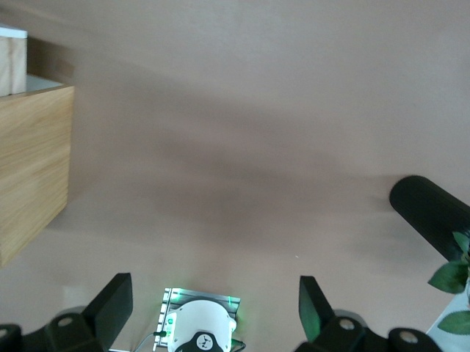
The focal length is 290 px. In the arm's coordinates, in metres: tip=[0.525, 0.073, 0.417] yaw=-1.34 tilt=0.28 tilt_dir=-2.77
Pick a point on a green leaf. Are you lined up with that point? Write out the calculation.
Green leaf: pixel (449, 279)
Going straight down, the gripper lands at: (219, 124)
Gap right in the picture ~ 0.330 m
Gap up in the picture ~ -0.181 m
Picture right, in the arm's axes = (cos(yaw), sin(yaw)) = (cos(-1.34), sin(-1.34)) = (0.229, -0.973)
Picture up, in the arm's axes = (-sin(yaw), cos(yaw)) = (0.973, 0.229)
Move = gap right * picture right + gap up * picture up = 0.330 * (0.229, -0.973) + (-0.181) * (0.973, 0.229) = (-0.101, -0.363) m
Goal = tip + move = (0.525, 0.073) + (-0.101, -0.363) = (0.424, -0.290) m
Length of the move = sqrt((-0.101)**2 + (-0.363)**2) = 0.377 m
Lined up (within 0.02 m)? 0.377 >= 0.02, so no
